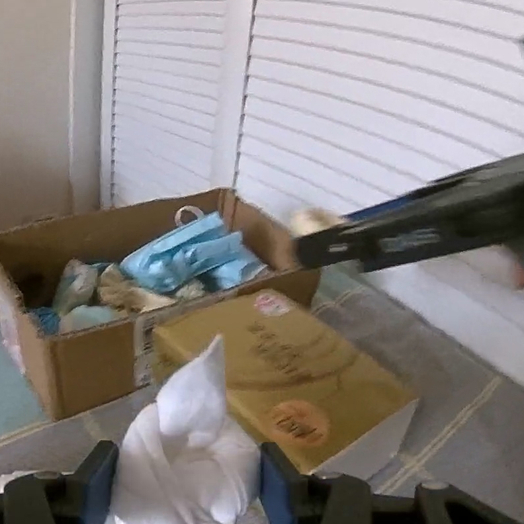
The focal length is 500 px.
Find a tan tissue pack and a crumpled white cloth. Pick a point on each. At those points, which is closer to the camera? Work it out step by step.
Tan tissue pack: at (294, 382), depth ≈ 25.1 cm
Crumpled white cloth: at (188, 454), depth ≈ 13.5 cm
Comparison: 13.5 < 25.1
Closer to the camera: crumpled white cloth
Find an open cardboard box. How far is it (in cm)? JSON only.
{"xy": [89, 355], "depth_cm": 27.8}
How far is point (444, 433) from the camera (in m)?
0.301
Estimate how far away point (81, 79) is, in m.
0.868
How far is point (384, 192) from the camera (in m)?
0.429
